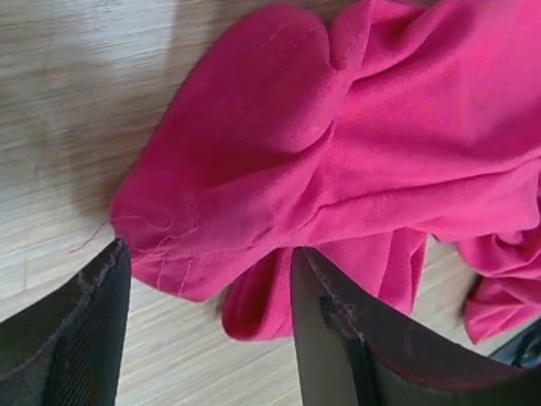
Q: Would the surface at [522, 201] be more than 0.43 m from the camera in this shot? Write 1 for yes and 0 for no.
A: 0
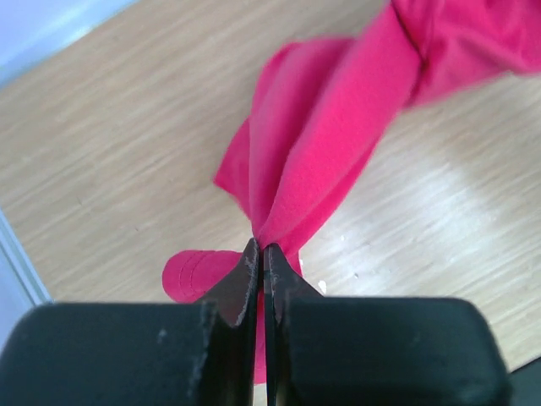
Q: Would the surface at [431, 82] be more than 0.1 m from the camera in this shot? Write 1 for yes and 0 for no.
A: 1
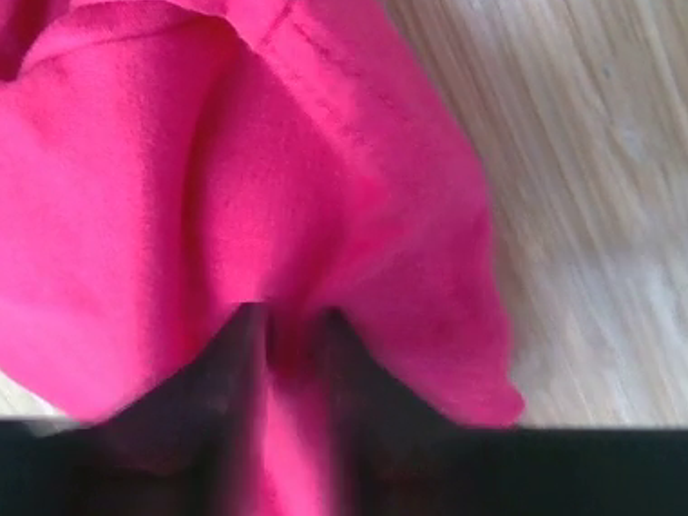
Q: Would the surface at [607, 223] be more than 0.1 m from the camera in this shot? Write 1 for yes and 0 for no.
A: 1
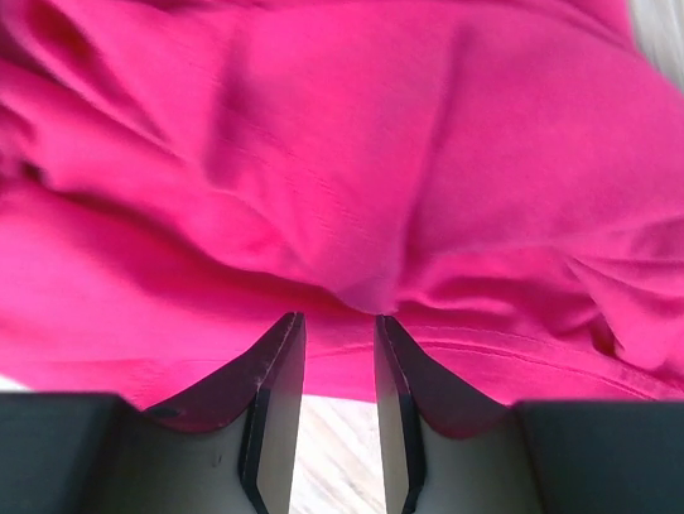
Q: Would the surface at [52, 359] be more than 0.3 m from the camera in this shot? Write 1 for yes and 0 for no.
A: 0
